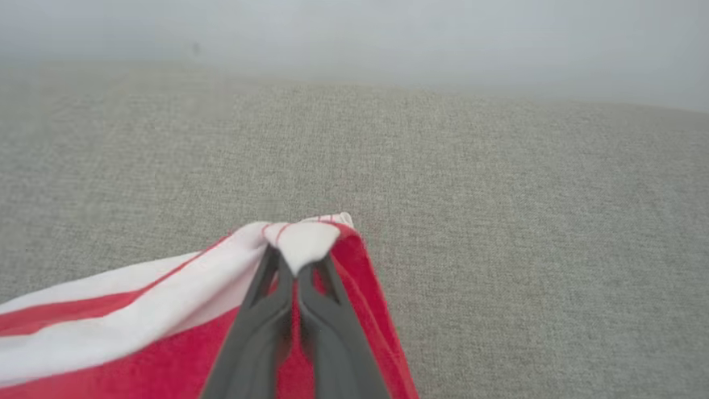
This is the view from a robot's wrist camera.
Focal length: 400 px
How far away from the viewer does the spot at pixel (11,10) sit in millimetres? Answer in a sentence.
From the look of it, the spot at pixel (11,10) is 379 millimetres from the camera.
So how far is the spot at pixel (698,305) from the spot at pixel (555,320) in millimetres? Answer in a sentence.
The straight-line distance between the spot at pixel (698,305) and the spot at pixel (555,320) is 61 millimetres.
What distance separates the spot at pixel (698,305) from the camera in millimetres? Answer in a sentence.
The spot at pixel (698,305) has a depth from the camera of 162 millimetres.
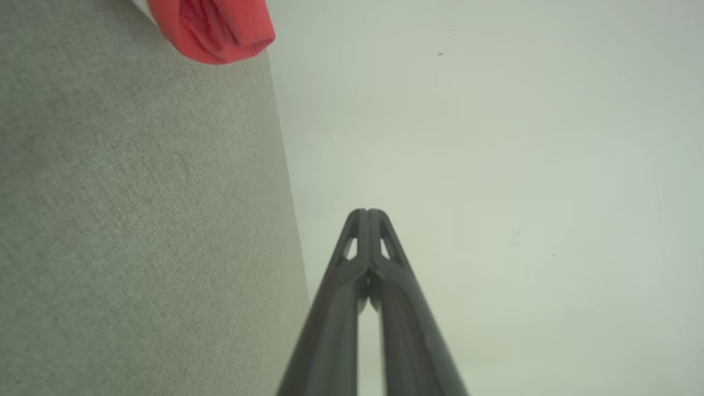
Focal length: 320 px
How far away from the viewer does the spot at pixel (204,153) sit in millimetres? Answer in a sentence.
From the look of it, the spot at pixel (204,153) is 223 millimetres from the camera.
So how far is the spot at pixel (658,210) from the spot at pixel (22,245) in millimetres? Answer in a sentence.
The straight-line distance between the spot at pixel (658,210) and the spot at pixel (22,245) is 848 millimetres.
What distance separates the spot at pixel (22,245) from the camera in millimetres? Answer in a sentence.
The spot at pixel (22,245) has a depth from the camera of 111 millimetres.
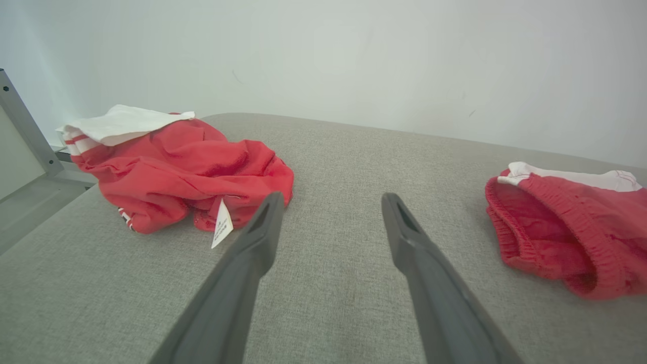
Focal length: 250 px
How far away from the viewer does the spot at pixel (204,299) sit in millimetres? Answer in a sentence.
From the look of it, the spot at pixel (204,299) is 63 millimetres from the camera.
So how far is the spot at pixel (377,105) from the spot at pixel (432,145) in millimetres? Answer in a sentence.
The straight-line distance between the spot at pixel (377,105) and the spot at pixel (432,145) is 269 millimetres.
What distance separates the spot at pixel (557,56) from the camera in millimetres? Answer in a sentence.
The spot at pixel (557,56) has a depth from the camera of 485 millimetres.
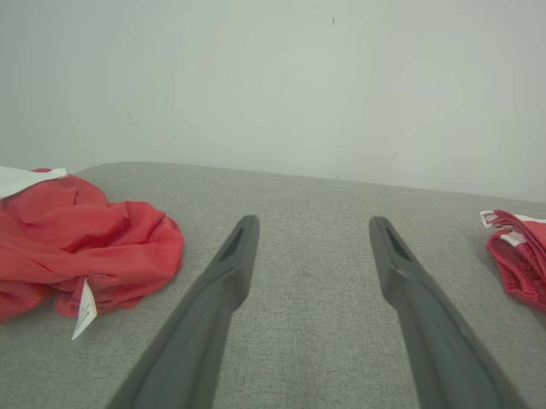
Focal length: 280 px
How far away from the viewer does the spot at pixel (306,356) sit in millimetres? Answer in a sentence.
From the look of it, the spot at pixel (306,356) is 194 millimetres from the camera.
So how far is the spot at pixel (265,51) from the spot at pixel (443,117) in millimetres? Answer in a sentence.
The straight-line distance between the spot at pixel (265,51) and the spot at pixel (443,117) is 401 millimetres.
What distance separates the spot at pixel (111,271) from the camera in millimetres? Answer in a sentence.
The spot at pixel (111,271) has a depth from the camera of 203 millimetres.
